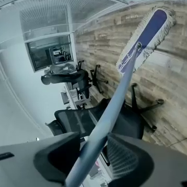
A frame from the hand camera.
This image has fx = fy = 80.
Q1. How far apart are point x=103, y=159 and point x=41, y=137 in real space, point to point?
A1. approx. 4.60m

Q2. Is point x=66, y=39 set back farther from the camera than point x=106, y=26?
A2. yes

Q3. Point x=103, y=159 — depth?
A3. approx. 1.05m

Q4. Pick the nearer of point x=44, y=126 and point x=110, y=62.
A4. point x=110, y=62

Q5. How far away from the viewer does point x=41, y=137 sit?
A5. approx. 3.89m

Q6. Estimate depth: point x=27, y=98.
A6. approx. 2.98m

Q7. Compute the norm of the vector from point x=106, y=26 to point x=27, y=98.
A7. approx. 3.94m

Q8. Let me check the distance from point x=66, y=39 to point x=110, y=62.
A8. approx. 2.88m

